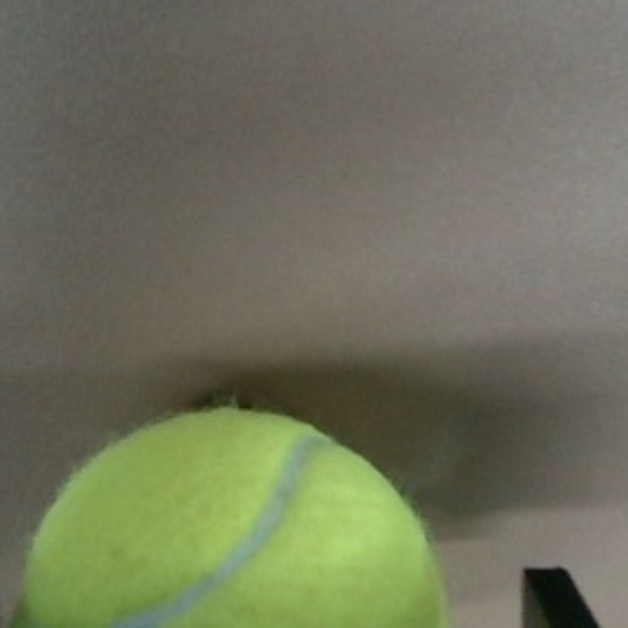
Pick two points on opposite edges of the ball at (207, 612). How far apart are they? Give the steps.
Physical span ~ 6.2 cm
Edge pixels: (17, 612), (444, 612)
Apparent span = 444 - 17 = 427 px
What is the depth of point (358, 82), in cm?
13.2
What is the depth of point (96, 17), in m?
0.13
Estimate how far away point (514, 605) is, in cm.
18.7
